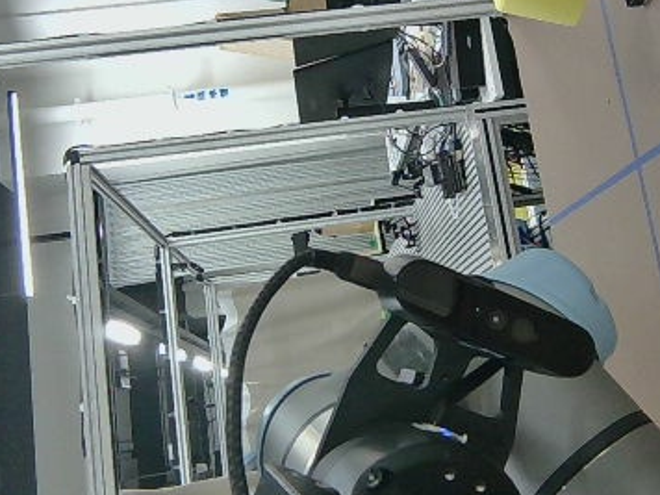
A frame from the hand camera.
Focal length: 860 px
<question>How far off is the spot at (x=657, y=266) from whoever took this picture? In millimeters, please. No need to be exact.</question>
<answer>968</answer>
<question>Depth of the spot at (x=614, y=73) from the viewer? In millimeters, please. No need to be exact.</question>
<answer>998</answer>
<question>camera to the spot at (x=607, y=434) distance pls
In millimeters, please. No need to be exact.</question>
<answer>397</answer>
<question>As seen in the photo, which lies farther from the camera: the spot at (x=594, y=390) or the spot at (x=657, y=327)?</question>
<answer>spot at (x=657, y=327)</answer>
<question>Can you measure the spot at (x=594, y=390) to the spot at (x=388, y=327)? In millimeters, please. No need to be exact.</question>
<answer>119</answer>
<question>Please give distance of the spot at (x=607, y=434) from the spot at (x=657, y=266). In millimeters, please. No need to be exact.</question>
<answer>626</answer>
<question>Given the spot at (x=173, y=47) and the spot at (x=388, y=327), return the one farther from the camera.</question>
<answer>spot at (x=173, y=47)</answer>
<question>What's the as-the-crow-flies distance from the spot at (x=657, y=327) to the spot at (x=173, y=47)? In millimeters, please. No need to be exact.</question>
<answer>888</answer>
